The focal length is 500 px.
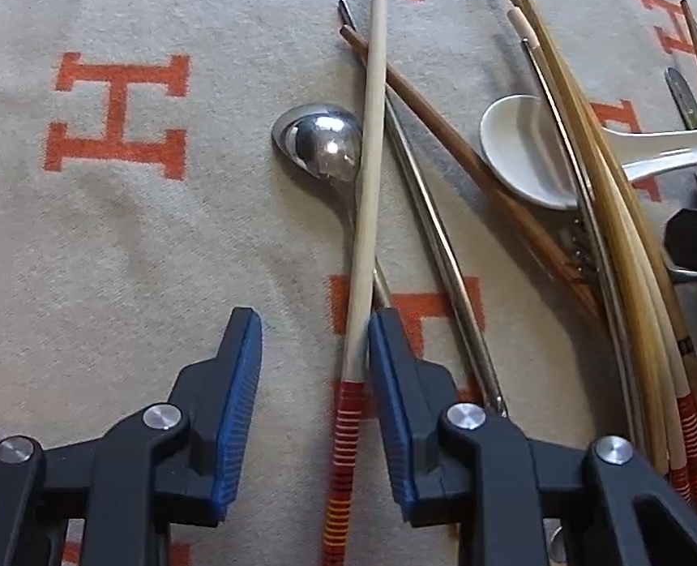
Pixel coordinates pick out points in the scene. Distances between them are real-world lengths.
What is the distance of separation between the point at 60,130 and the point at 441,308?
5.05 inches

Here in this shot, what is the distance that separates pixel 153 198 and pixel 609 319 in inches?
5.53

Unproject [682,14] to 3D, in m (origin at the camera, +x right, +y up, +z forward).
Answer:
(0.188, 0.134, 0.198)

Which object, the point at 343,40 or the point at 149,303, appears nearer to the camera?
the point at 149,303

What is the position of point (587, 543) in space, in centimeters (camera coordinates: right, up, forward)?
(3.9, -4.5, 6.7)

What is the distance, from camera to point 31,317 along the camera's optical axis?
0.12 meters

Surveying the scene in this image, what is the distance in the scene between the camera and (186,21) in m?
0.15

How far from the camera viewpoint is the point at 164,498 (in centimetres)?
7.2

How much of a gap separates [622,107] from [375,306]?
132 mm

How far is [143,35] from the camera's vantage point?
142 millimetres

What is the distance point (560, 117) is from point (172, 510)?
0.474 feet

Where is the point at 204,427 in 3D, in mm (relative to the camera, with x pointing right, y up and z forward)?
(-24, -26, 82)

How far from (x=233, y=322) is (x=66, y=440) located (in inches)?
2.39

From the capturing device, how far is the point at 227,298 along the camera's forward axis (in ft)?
0.44

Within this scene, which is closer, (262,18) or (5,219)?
(5,219)

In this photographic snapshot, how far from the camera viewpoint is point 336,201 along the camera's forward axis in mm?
143

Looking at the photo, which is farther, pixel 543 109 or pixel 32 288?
pixel 543 109

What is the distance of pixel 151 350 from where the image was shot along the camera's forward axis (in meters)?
0.13

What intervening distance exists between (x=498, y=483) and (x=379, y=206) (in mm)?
94

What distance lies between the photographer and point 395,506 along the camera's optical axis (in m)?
0.13

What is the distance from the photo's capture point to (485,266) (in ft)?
0.49
